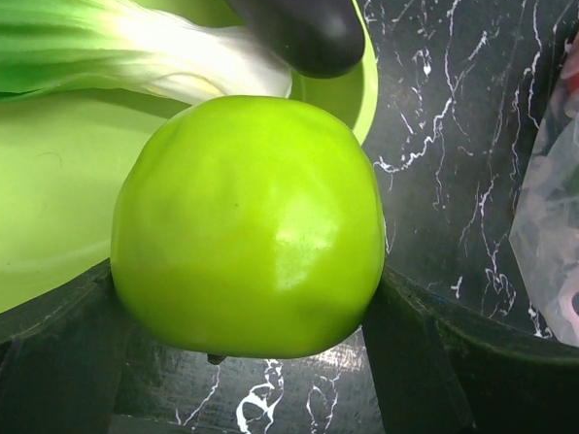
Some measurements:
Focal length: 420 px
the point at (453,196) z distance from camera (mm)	324
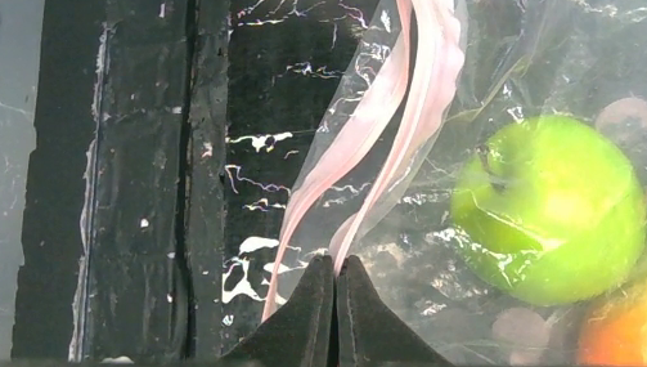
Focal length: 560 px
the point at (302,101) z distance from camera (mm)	346
